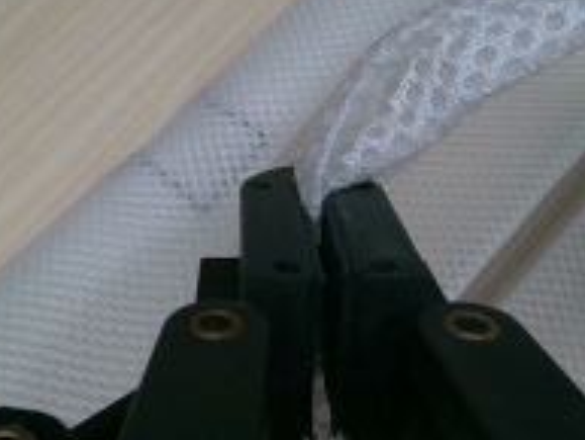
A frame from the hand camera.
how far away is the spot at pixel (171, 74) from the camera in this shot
Approximately 24.5 cm
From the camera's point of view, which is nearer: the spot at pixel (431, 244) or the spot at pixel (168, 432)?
The spot at pixel (168, 432)
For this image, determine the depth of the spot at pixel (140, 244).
Approximately 22.1 cm
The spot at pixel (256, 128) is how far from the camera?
Approximately 23.7 cm
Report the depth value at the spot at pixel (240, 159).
Approximately 23.4 cm
